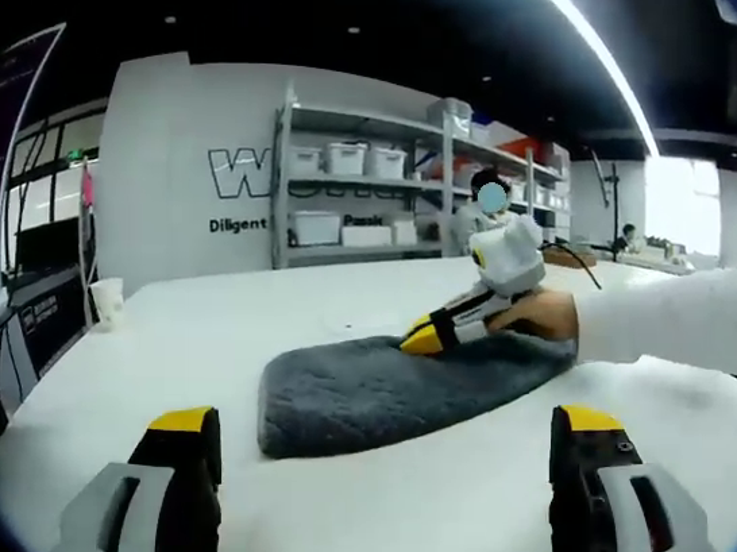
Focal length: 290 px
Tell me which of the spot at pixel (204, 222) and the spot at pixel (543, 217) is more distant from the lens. the spot at pixel (543, 217)
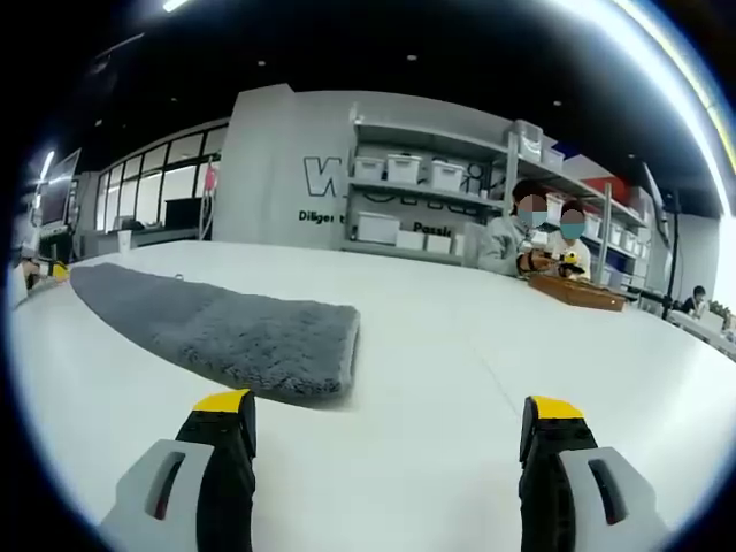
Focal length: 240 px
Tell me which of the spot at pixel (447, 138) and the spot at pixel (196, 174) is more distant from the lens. the spot at pixel (196, 174)
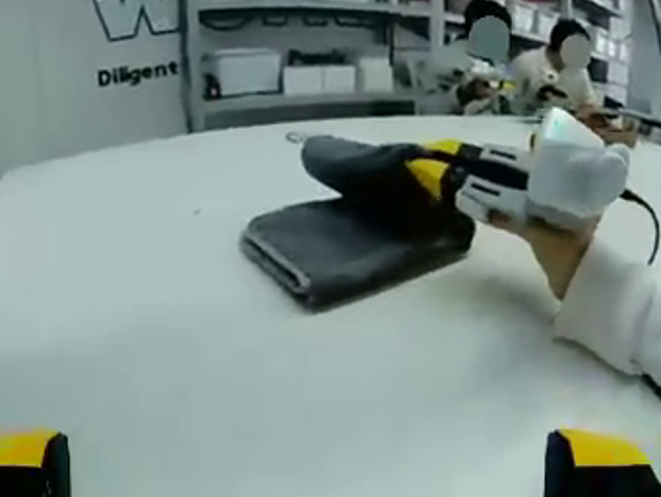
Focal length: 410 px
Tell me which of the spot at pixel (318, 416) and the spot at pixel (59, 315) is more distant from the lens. the spot at pixel (59, 315)
